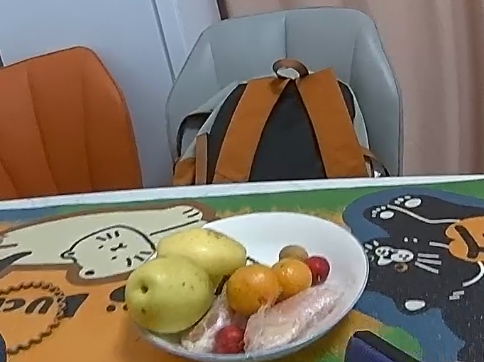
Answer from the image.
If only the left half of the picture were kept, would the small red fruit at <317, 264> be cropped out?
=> yes
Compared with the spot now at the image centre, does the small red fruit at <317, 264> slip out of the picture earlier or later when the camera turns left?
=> earlier
